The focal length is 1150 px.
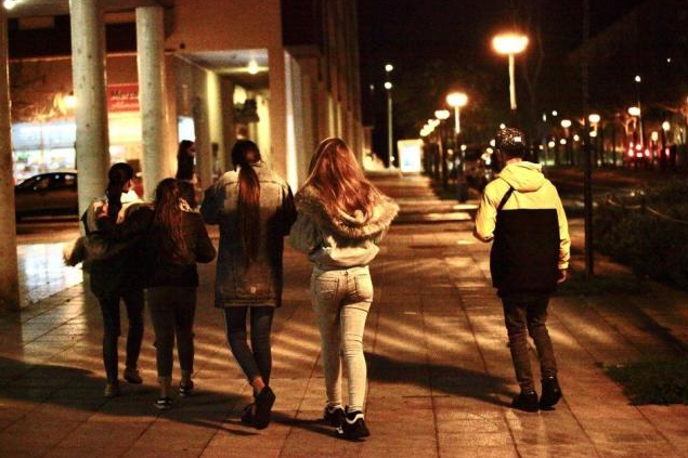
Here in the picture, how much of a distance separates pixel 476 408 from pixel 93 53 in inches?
406

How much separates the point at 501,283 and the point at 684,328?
3.90 m

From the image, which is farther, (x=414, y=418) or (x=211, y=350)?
(x=211, y=350)

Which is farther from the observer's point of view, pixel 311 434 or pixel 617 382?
pixel 617 382

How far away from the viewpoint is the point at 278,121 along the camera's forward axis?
3230cm

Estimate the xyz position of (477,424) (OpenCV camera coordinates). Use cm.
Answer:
(82, 121, 713)

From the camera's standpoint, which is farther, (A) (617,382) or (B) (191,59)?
(B) (191,59)

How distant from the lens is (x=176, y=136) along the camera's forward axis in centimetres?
3094

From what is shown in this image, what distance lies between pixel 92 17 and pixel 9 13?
965 cm

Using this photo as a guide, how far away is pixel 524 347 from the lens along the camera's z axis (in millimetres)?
7487

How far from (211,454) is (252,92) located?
42.7 meters

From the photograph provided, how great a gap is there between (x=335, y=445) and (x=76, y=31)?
10943 mm

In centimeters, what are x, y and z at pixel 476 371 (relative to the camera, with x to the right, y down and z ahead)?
(102, 110, 888)

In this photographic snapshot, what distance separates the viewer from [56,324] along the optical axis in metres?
11.7

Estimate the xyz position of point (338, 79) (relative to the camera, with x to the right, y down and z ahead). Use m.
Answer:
(-0.26, -7.06, 54.46)

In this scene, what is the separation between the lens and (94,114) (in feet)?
53.0

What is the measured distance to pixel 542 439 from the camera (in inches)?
266

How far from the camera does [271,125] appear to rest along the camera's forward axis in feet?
107

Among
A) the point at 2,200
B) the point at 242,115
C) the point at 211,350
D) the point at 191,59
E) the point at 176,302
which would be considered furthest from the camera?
the point at 242,115

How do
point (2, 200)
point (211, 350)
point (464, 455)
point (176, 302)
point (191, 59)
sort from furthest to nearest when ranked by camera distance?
point (191, 59)
point (2, 200)
point (211, 350)
point (176, 302)
point (464, 455)

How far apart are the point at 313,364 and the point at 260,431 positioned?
2.27m

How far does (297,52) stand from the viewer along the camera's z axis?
3302 centimetres

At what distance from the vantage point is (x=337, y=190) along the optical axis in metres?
6.66
